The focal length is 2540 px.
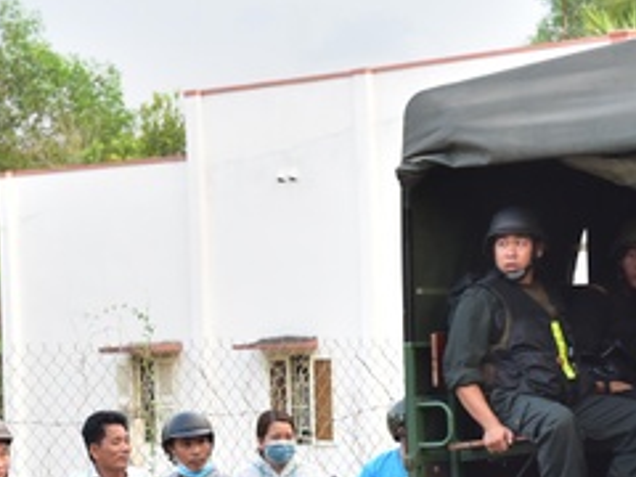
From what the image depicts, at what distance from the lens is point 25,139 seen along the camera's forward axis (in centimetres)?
5282

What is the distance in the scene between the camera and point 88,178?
34377 mm

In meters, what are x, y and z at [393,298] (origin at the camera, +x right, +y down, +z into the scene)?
(0.90, 0.71, 30.37)

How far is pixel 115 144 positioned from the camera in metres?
53.4

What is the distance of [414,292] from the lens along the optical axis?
10.6 m

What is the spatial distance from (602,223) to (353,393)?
1572 cm

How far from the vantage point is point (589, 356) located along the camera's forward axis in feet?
35.7

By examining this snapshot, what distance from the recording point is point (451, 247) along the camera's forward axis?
10871 millimetres

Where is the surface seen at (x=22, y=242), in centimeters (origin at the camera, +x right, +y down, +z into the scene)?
(-399, 6, 3466)

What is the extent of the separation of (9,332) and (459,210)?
2430 centimetres

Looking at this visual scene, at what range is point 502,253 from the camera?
34.3 ft

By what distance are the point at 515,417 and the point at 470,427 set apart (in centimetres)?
43

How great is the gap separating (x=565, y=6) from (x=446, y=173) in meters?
43.3

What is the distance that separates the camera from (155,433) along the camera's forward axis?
25.3m

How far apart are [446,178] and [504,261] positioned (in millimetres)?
573

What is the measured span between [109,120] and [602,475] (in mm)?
44618

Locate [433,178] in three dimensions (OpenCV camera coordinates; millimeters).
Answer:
(490, -254, 10782)

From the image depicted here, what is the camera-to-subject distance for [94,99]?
54.7m
